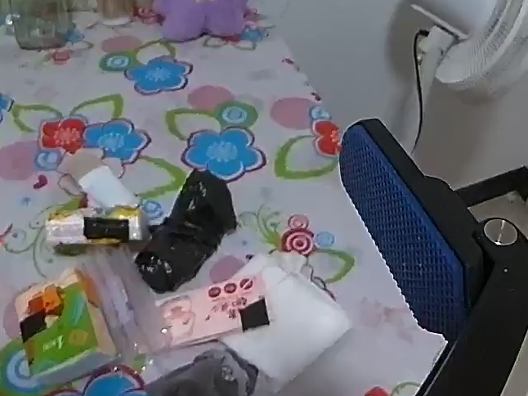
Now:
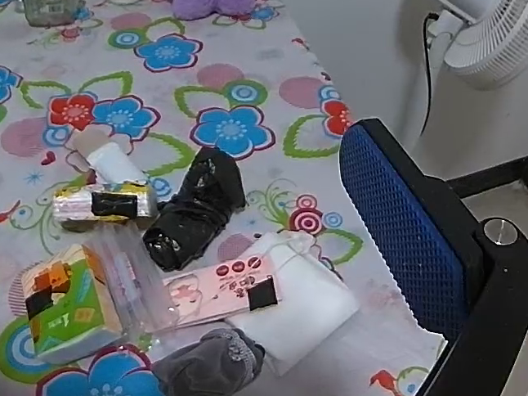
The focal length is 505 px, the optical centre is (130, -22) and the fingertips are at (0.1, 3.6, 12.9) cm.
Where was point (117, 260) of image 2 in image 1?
[110, 283]
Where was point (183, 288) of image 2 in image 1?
[176, 309]
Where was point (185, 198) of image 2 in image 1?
[177, 220]
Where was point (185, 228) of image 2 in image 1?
[177, 250]
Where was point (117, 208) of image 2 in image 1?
[109, 231]
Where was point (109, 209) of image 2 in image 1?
[101, 232]
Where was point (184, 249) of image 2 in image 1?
[176, 271]
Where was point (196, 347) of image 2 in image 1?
[190, 368]
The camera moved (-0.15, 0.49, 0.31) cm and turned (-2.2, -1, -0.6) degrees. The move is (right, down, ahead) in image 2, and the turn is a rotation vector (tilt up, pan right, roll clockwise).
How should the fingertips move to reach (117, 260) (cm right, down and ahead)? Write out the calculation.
Same point in image 1: (110, 283)
Lens distortion: too large to triangulate
Estimated depth ≈ 30.2 cm
Right of the camera ≈ -0.9 cm
Down from the camera ≈ 19.0 cm
Offset = (right, down, depth) − fingertips = (-0.9, 19.0, 30.2) − (0.1, 3.6, 12.9) = (-1.0, 15.4, 17.3) cm
Between the fingers? no
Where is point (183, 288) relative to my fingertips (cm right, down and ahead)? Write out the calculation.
Same point in image 1: (176, 309)
Lens distortion: too large to triangulate
Estimated depth ≈ 28.6 cm
Right of the camera ≈ 3.5 cm
Down from the camera ≈ 20.4 cm
Offset = (right, down, depth) − fingertips = (3.5, 20.4, 28.6) − (0.1, 3.6, 12.9) = (3.4, 16.8, 15.7) cm
Between the fingers? no
